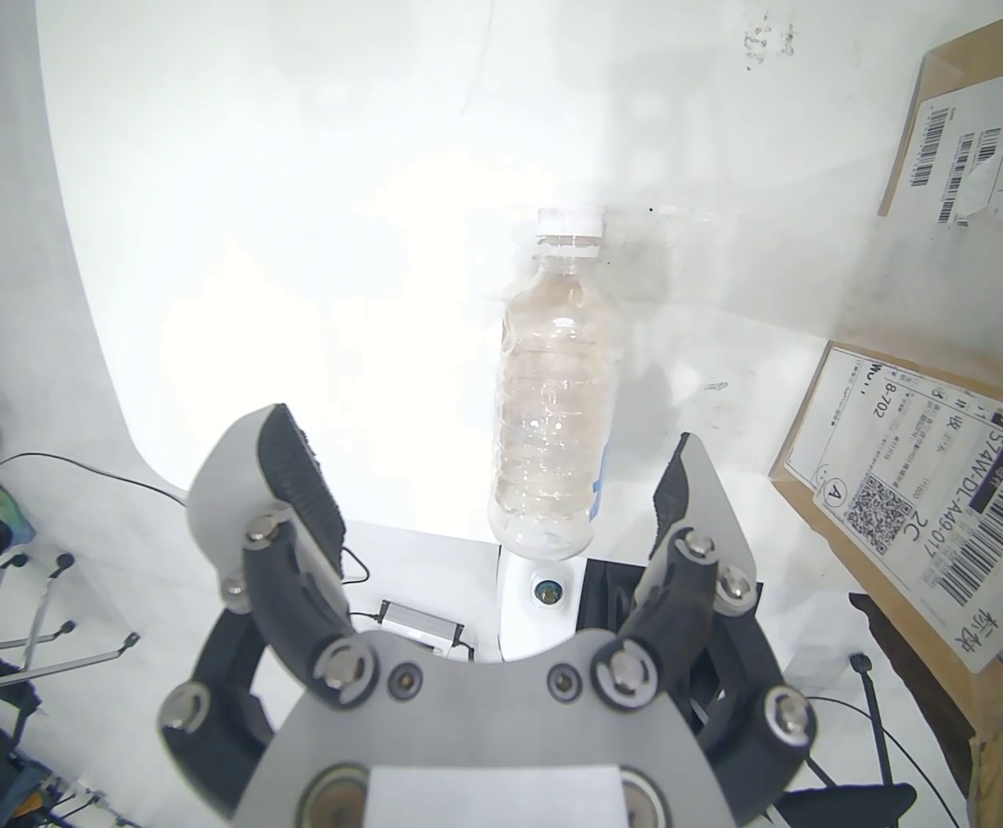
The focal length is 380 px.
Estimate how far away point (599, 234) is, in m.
0.158
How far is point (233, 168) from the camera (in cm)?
20.2
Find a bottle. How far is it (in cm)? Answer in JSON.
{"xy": [562, 332], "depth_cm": 16.5}
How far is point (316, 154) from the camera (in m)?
0.194
